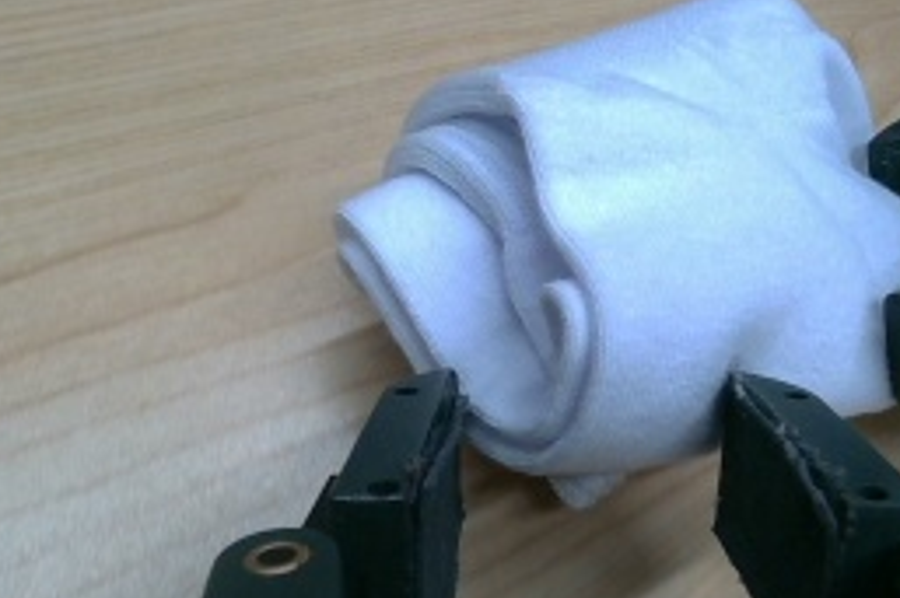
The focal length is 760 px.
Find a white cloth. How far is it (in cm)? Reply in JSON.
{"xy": [625, 236], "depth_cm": 8.6}
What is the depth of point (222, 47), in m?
0.154
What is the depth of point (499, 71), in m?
0.091
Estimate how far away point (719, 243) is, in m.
0.089
